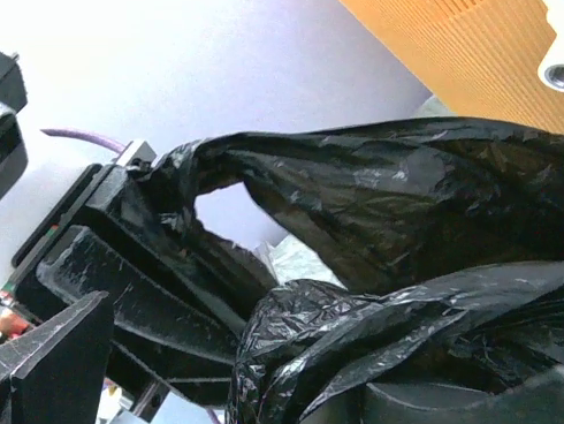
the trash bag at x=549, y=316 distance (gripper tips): 88 mm
